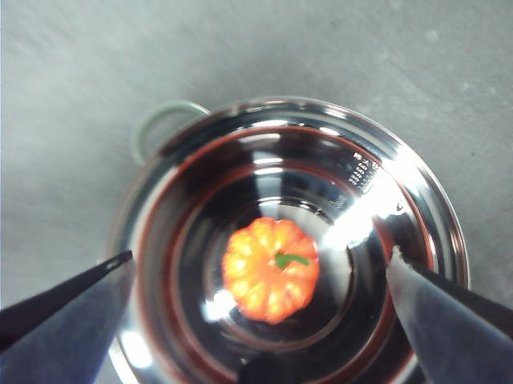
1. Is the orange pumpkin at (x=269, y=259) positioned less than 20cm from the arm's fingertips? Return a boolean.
true
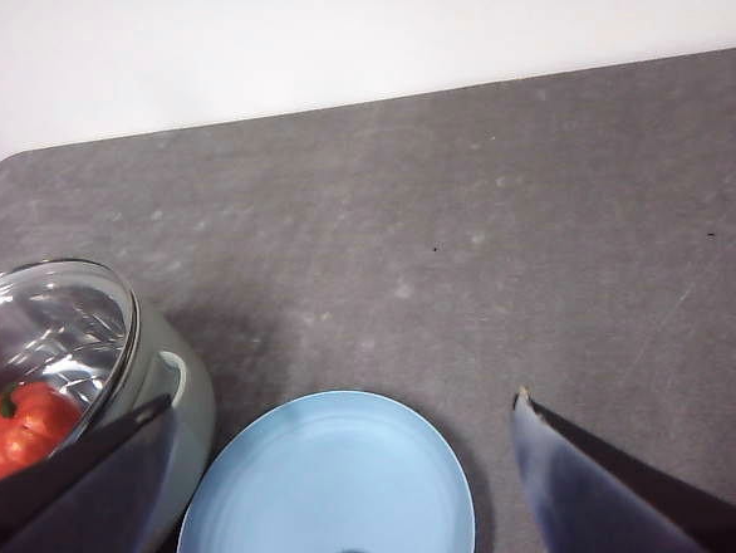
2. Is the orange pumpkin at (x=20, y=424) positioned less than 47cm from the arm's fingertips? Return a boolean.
true
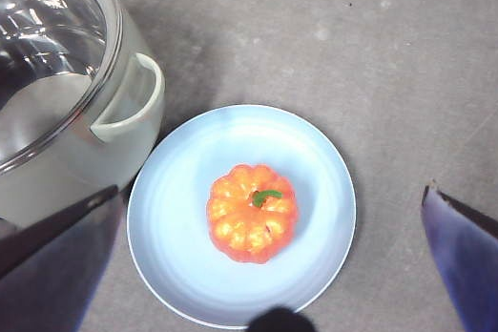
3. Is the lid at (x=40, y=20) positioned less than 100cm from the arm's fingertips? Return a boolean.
true
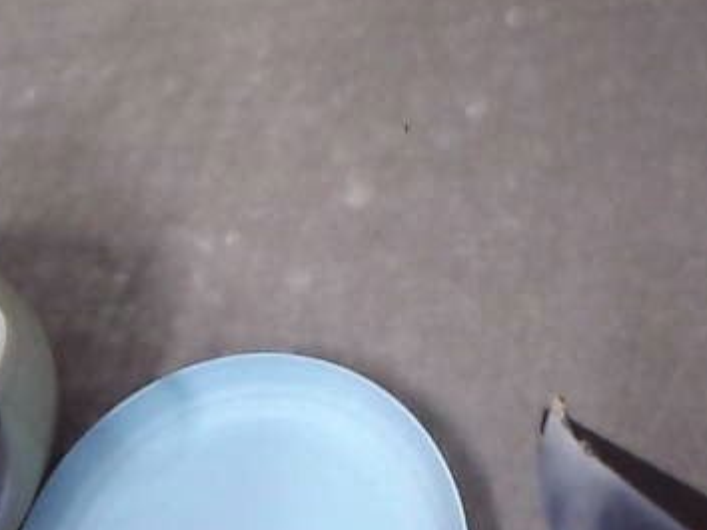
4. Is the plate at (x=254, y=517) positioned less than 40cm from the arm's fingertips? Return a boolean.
true
